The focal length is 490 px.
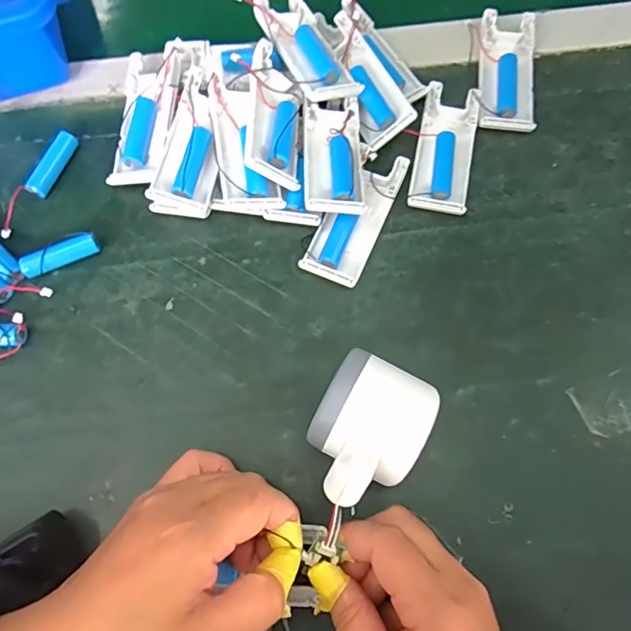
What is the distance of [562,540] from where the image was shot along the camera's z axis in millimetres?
277

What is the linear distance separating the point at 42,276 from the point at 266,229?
151 millimetres

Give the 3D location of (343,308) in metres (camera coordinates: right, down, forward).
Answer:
(0.018, -0.004, 0.322)

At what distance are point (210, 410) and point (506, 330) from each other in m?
0.195

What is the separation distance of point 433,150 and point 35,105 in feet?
0.981

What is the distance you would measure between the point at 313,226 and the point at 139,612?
0.237m

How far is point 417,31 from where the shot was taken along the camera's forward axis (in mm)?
387

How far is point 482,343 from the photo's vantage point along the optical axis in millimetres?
314

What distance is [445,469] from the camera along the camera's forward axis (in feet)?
0.957

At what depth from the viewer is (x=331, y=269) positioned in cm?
32.1

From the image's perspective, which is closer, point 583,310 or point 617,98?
point 583,310

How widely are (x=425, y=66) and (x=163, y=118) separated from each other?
0.206 meters

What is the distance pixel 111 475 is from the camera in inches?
11.32

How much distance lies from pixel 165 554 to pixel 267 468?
9.6 centimetres

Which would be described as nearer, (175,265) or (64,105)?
(175,265)

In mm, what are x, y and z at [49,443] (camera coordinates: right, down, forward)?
(-159, 76, 292)

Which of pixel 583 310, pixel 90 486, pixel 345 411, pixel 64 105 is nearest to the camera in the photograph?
pixel 345 411

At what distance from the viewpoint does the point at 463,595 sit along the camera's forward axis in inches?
8.46

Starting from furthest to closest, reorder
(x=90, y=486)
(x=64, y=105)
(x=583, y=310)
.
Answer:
(x=64, y=105) → (x=583, y=310) → (x=90, y=486)

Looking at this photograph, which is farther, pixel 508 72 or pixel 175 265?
pixel 508 72

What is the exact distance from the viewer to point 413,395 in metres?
0.254

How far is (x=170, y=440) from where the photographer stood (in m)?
0.297

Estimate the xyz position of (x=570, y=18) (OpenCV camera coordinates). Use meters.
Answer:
(0.199, -0.231, 0.382)
